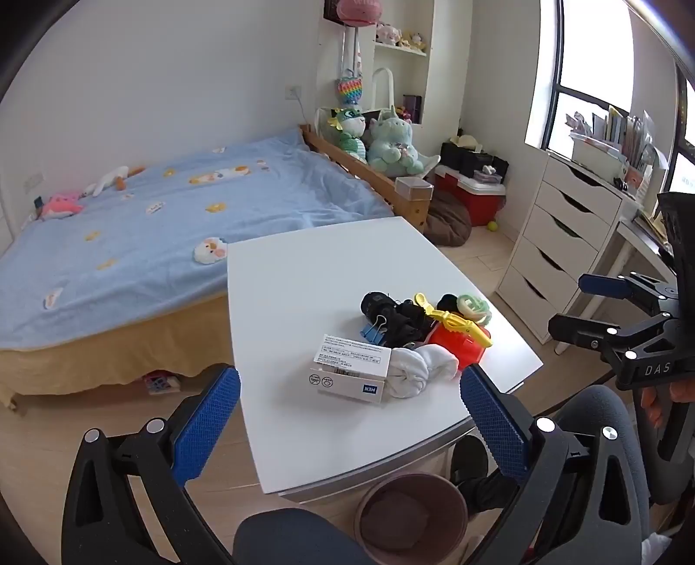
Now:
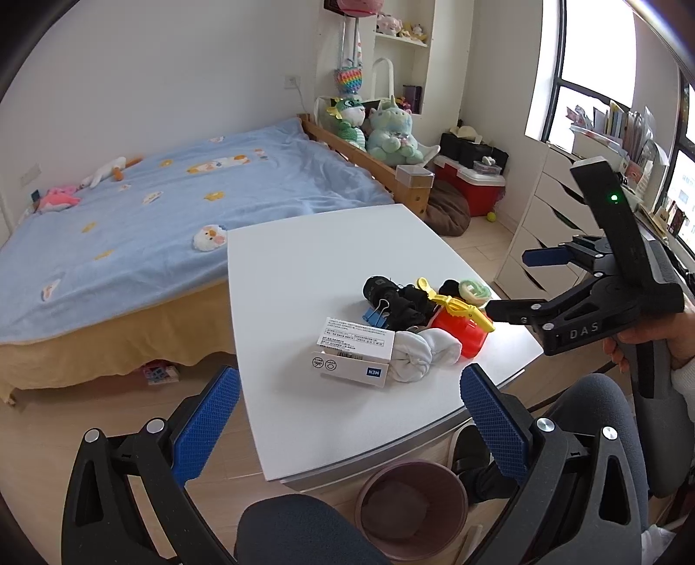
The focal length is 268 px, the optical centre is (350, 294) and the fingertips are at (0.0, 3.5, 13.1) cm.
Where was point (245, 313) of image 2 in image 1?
[245, 328]
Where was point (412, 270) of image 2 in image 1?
[411, 284]
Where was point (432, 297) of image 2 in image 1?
[430, 313]
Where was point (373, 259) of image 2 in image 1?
[371, 273]
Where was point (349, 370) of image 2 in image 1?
[345, 387]
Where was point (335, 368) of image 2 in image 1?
[331, 385]
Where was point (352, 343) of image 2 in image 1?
[349, 360]
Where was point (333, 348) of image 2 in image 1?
[329, 366]
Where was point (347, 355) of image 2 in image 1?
[343, 372]
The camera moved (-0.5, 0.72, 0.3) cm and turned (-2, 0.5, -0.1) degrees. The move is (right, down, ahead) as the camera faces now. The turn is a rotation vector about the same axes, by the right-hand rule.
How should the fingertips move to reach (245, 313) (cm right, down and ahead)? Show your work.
In image 1: (245, 328)
Lens distortion: small
Corrected for the turn = (245, 328) rotated by (2, -0.5, 0.1) degrees = (243, 318)
Disparity in y = 318 - 313 = 5 px, too small to triangulate
Depth ≈ 29.4 cm
Right of the camera ≈ -12.2 cm
Down from the camera ≈ 2.2 cm
Offset = (right, down, depth) - fingertips = (-12.2, 2.2, 29.4) - (0.0, 3.5, 13.1) = (-12.2, -1.3, 16.3) cm
Between the fingers? no
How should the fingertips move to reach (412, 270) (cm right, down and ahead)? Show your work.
In image 1: (411, 284)
Lens distortion: small
Corrected for the turn = (411, 284) rotated by (2, -0.5, 0.1) degrees = (409, 275)
Disparity in y = 275 - 270 = 5 px, too small to triangulate
Depth ≈ 36.9 cm
Right of the camera ≈ 8.6 cm
Down from the camera ≈ -3.5 cm
Offset = (right, down, depth) - fingertips = (8.6, -3.5, 36.9) - (0.0, 3.5, 13.1) = (8.6, -7.0, 23.8) cm
Between the fingers? no
